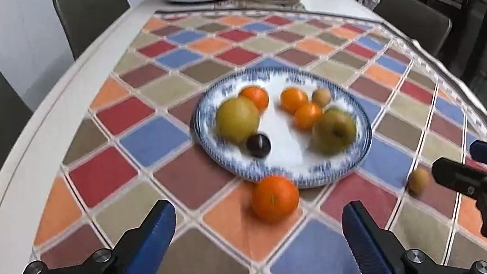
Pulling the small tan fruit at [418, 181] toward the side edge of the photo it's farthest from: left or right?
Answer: Left.
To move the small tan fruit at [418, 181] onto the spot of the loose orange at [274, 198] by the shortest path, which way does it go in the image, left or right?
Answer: Left.
